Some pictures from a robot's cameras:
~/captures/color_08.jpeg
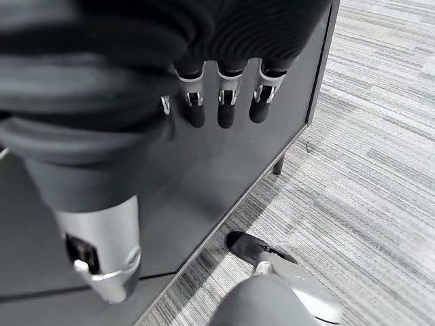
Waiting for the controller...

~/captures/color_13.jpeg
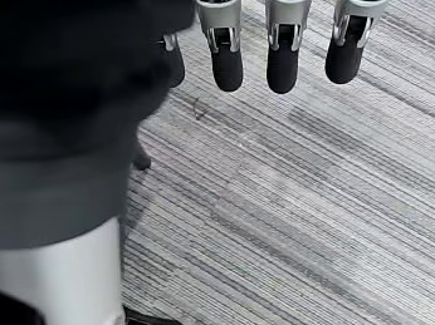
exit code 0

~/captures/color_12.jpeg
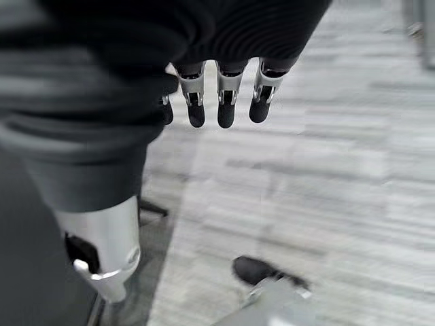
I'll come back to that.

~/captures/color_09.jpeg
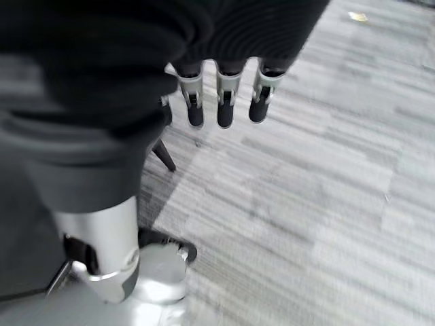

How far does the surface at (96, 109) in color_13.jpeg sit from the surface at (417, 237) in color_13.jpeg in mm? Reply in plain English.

614 millimetres

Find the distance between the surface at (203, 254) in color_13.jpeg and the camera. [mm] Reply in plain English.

I'd estimate 587 millimetres.

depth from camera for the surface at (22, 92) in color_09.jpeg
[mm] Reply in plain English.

That's 40 millimetres.

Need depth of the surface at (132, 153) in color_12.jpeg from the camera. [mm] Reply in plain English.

67 millimetres.

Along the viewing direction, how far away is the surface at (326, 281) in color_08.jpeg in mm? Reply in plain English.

About 523 millimetres.

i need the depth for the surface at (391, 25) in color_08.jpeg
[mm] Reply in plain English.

That's 758 millimetres.

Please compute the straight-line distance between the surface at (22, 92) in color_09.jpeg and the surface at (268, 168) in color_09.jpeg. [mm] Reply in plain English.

Estimated: 657 millimetres.

